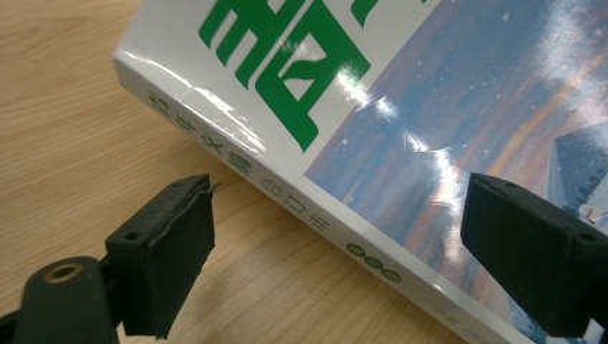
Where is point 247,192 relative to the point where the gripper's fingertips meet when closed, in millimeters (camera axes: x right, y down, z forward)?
(-37, 3, 32)

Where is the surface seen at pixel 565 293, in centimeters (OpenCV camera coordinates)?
(5.0, 2.3, 5.9)

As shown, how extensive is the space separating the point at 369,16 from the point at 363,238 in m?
0.071

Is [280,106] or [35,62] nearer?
[280,106]

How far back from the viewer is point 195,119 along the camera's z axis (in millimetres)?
93

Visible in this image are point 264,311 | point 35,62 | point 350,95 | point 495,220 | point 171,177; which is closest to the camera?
point 495,220

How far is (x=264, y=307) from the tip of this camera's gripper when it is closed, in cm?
5.4

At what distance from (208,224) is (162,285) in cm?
2.4

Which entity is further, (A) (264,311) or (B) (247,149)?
(A) (264,311)

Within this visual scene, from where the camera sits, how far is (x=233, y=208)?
139 mm

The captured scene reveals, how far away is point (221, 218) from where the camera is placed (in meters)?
0.136

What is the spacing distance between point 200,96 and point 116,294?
0.190 feet

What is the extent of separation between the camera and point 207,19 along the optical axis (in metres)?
0.092

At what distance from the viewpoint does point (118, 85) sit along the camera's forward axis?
16.6 cm

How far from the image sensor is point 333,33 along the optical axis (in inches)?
3.68

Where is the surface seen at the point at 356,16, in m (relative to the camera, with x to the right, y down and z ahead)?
(0.017, -0.049, 0.098)

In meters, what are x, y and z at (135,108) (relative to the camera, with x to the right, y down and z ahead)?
(-0.087, -0.033, 0.159)

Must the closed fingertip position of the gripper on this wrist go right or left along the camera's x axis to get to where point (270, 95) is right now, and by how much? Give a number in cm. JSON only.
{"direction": "left", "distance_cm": 2.1}

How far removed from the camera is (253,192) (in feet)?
0.477

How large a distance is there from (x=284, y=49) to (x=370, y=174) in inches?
1.79

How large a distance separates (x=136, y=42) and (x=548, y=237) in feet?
0.380

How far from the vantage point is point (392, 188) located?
0.093 meters

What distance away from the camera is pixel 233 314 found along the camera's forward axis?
0.117 m

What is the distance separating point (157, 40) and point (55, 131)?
0.093m

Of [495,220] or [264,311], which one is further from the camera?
[264,311]

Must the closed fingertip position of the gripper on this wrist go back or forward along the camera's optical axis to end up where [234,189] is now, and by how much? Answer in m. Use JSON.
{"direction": "forward", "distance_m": 0.032}

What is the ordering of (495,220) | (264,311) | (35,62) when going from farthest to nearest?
(35,62) > (264,311) > (495,220)
